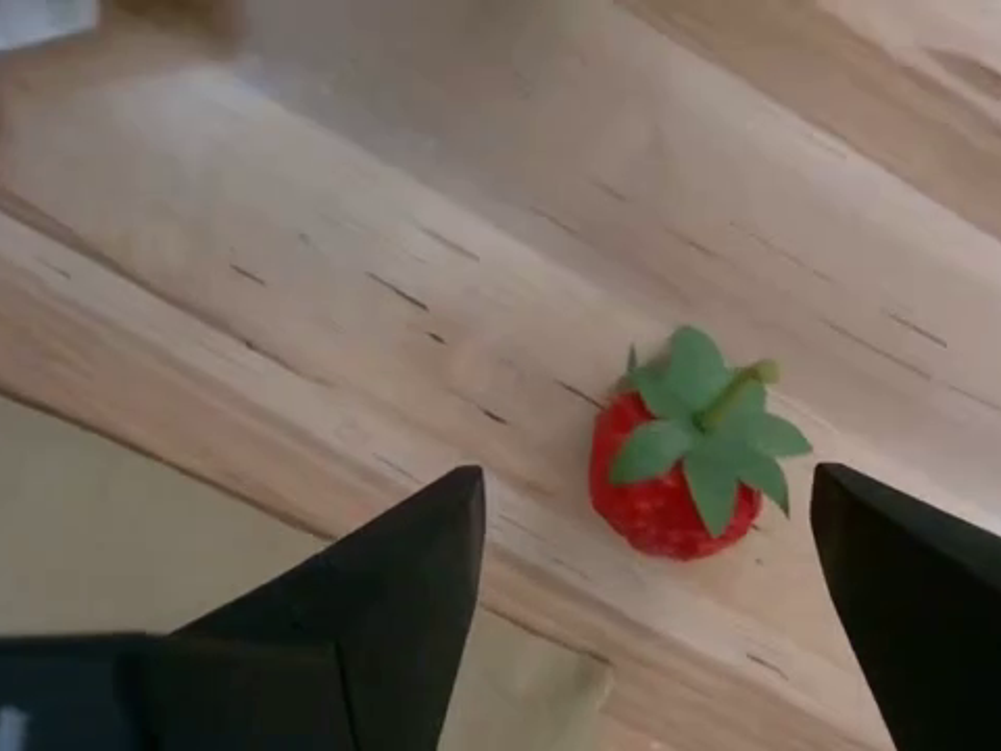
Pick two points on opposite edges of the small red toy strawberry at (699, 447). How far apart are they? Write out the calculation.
Actual size ~ 4.0 cm
Edge pixels: (654, 554), (733, 370)
Apparent size = sqrt((733 - 654)**2 + (554 - 370)**2) = 200 px
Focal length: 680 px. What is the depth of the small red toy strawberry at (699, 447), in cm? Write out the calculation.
Depth = focal length * actual size / apparent size = 680 * 4.0 / 200 = 13.6 cm
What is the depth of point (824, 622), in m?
0.153
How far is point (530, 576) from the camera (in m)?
0.153
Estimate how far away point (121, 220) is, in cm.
13.6
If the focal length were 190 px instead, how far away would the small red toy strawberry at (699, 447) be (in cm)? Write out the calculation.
Depth = focal length * actual size / apparent size = 190 * 4.0 / 200 = 3.8 cm
